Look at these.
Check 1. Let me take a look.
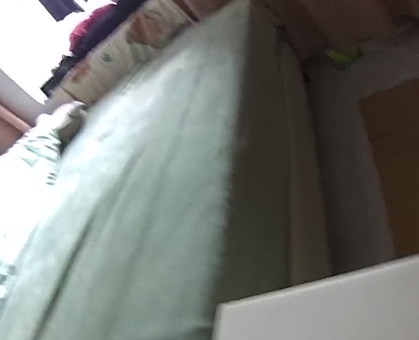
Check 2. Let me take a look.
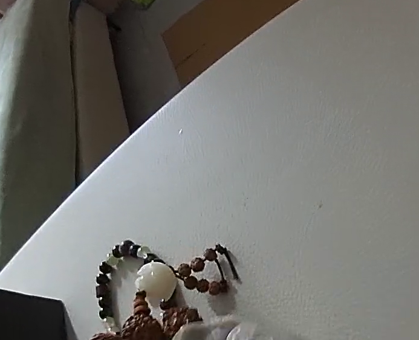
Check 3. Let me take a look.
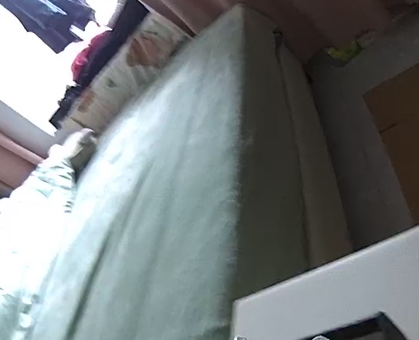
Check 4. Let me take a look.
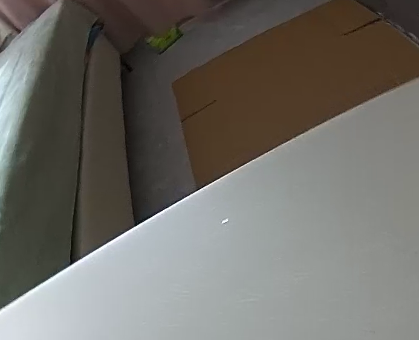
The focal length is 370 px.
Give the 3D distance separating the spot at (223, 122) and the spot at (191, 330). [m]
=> Around 0.84 metres.
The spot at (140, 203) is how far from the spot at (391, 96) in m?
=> Around 0.84 metres.
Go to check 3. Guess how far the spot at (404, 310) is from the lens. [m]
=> Around 0.18 metres.
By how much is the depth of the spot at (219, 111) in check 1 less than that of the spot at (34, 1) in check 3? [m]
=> 1.07 metres.
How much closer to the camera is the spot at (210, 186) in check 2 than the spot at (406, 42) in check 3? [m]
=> 0.98 metres.
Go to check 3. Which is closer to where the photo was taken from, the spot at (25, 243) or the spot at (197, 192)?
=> The spot at (197, 192).
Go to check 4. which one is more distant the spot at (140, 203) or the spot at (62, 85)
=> The spot at (140, 203).
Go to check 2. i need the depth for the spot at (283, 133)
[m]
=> Around 0.18 metres.
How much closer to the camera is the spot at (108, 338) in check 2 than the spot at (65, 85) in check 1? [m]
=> 1.67 metres.
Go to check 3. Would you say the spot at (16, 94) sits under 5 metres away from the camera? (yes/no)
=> Yes.
